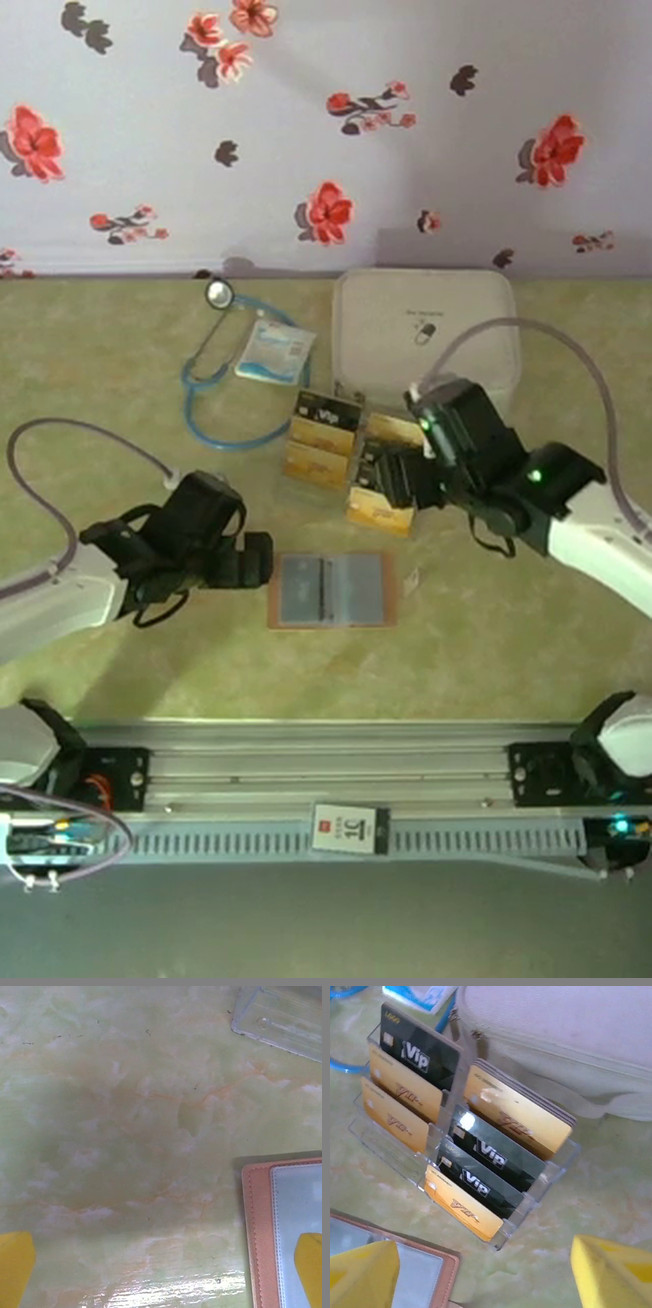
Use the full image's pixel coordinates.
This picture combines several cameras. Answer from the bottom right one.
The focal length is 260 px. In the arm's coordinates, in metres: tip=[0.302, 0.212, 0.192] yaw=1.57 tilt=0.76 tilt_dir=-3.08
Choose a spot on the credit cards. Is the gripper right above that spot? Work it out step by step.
Credit cards: pixel (476, 1182)
Where the gripper would land: (494, 1240)
Error right in the picture ≈ -0.013 m
Error up in the picture ≈ 0.050 m
Picture right, in the arm's axes = (cos(yaw), sin(yaw)) = (cos(1.57), sin(1.57)) = (0.001, 1.000)
Picture up, in the arm's axes = (-sin(yaw), cos(yaw)) = (-1.000, 0.001)
Move = error right × picture right + error up × picture up = -0.013 × (0.001, 1.000) + 0.050 × (-1.000, 0.001) = (-0.050, -0.013) m
Target = tip + move = (0.302, 0.212) + (-0.050, -0.013) = (0.252, 0.199) m
Distance to move = √((-0.050)² + (-0.013)²) = 0.052 m
Lined up (within 0.02 m)? 0.052 ≥ 0.02, so no
